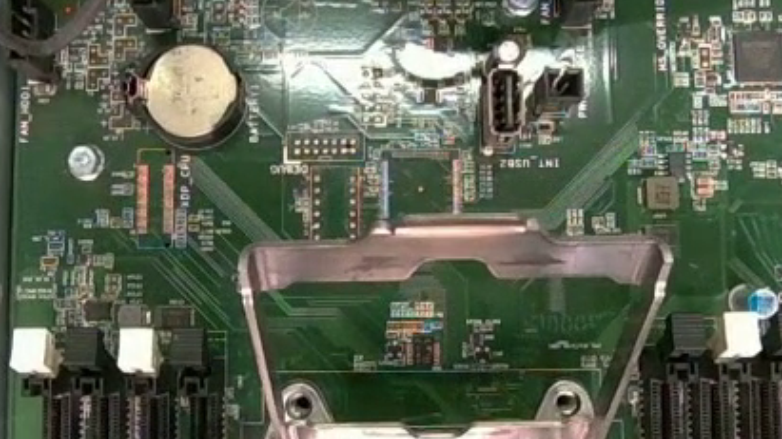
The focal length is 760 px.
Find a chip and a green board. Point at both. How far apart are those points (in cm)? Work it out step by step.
Chip: pixel (762, 57), depth ≈ 16.2 cm
Green board: pixel (773, 200), depth ≈ 16.1 cm
Difference across the image ≈ 3.1 cm
Depth difference = 16.2 - 16.1 = 0.1 cm
Total distance = sqrt(difference across the image^2 + depth difference^2) = sqrt(3.1^2 + 0.1^2) = 3.1 cm
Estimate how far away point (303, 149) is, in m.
0.163
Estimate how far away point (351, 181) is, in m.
0.162
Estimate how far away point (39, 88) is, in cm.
16.4
